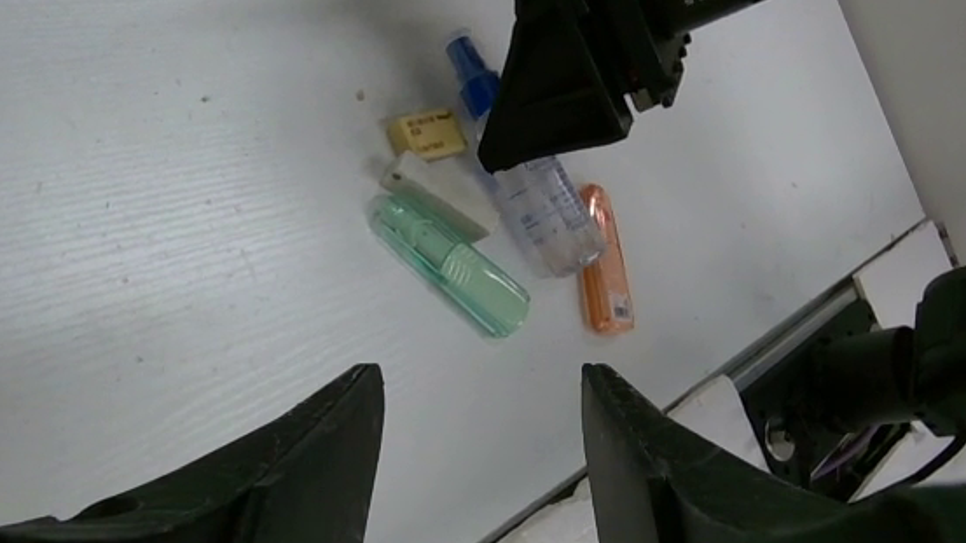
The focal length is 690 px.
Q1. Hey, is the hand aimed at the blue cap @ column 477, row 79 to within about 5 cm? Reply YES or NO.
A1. NO

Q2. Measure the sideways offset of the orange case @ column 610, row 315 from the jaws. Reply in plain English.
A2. Approximately 6.2 cm right.

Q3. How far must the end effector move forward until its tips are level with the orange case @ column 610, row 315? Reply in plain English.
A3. Approximately 14.2 cm.

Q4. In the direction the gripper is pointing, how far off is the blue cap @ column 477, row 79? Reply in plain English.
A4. I'd say 21.9 cm.

